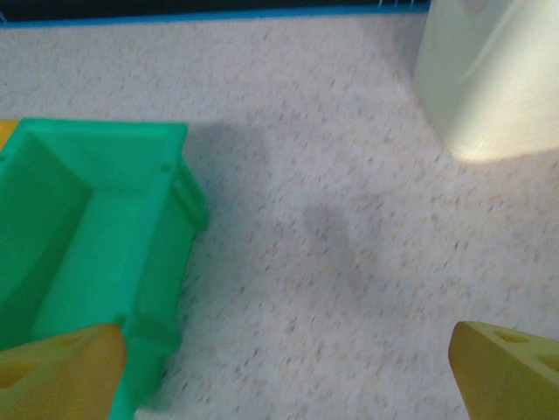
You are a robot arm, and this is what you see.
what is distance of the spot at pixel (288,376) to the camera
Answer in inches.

Somewhere near 8.4in.

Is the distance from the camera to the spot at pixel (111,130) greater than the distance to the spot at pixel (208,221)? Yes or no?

no

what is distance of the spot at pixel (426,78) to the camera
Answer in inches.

Estimated at 11.6in.

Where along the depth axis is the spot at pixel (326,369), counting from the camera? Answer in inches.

I'd estimate 8.4in.

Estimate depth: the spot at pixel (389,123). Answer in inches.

Roughly 11.9in.

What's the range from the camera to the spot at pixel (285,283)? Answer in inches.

The depth is 9.5in.

